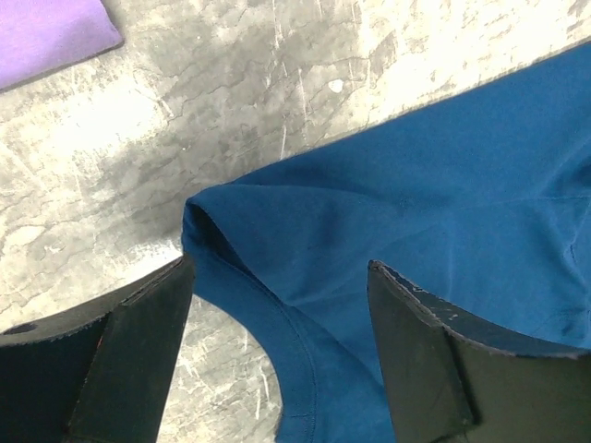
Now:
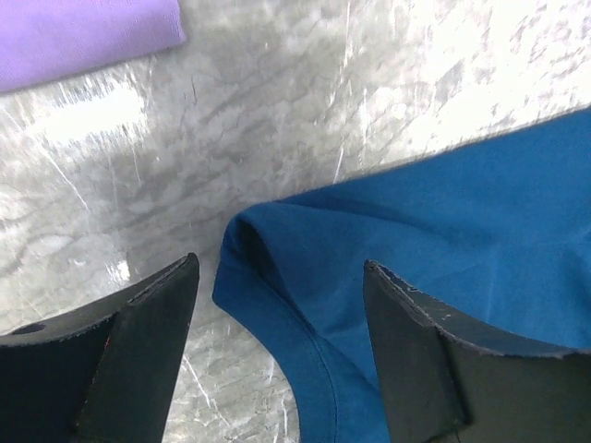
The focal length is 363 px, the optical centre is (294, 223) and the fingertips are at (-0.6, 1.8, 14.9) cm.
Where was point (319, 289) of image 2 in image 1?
[275, 260]
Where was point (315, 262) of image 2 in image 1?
[266, 235]
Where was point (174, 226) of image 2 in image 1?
[135, 210]
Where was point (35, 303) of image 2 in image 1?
[20, 287]
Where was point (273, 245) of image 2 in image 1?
[224, 224]
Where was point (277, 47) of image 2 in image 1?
[209, 38]
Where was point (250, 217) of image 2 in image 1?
[201, 200]
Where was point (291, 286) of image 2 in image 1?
[246, 260]
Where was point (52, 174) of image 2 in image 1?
[19, 172]
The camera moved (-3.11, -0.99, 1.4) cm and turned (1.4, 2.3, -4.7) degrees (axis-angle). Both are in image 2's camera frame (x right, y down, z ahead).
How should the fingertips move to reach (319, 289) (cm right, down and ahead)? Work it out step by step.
Same point in image 1: (275, 260)
Lens distortion: small
Without the rotation = (275, 260) rotated by (-1.4, -2.3, 4.7) degrees = (257, 267)
Disparity in x = 257 − 319 = -62 px
Pixels from centre = 257 − 294 = -37 px
Depth = (focal length × move right − pixels from centre × move ahead) ÷ disparity = (363 × (-3.11) − (-37) × 1.4) ÷ (-62) = (-1128.93 − (-51.8)) ÷ (-62) = -1077.13 ÷ (-62) = 17.4 cm
Right of the camera = (x − centre x) × depth ÷ focal length = (319 − 294) × 17.4 ÷ 363 = 1.2 cm
Down from the camera = (y − centre y) × depth ÷ focal length = (289 − 223) × 17.4 ÷ 363 = 3.2 cm
Offset = (right, down, depth) − fingertips = (1.2, 3.2, 17.4) − (-0.6, 1.8, 14.9) = (1.8, 1.4, 2.5) cm
Between the fingers? no
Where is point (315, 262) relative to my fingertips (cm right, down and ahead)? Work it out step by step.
Same point in image 1: (266, 235)
Lens distortion: small
Without the rotation = (266, 235) rotated by (-1.4, -2.3, 4.7) degrees = (250, 241)
Disparity in x = 250 − 315 = -65 px
Pixels from centre = 250 − 294 = -44 px
Depth = (focal length × move right − pixels from centre × move ahead) ÷ disparity = (363 × (-3.11) − (-44) × 1.4) ÷ (-65) = (-1128.93 − (-61.6)) ÷ (-65) = -1067.33 ÷ (-65) = 16.4 cm
Right of the camera = (x − centre x) × depth ÷ focal length = (315 − 294) × 16.4 ÷ 363 = 0.9 cm
Down from the camera = (y − centre y) × depth ÷ focal length = (262 − 223) × 16.4 ÷ 363 = 1.8 cm
Offset = (right, down, depth) − fingertips = (0.9, 1.8, 16.4) − (-0.6, 1.8, 14.9) = (1.5, 0.0, 1.5) cm
Between the fingers? maybe
